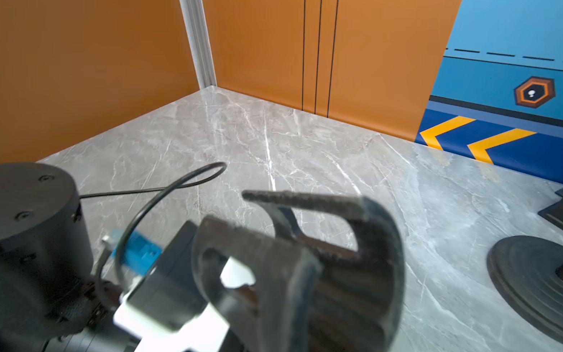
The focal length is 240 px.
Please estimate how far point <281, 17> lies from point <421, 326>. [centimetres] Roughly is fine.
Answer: About 58 cm apart.
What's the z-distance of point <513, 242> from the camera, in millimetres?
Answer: It's about 278 mm away.
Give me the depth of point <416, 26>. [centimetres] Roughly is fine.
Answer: Roughly 41 cm.
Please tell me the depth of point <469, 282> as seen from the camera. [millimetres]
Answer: Close to 264 mm.
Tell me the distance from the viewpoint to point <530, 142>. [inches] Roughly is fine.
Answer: 16 in or so.
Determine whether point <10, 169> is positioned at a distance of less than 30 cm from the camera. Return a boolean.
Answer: true
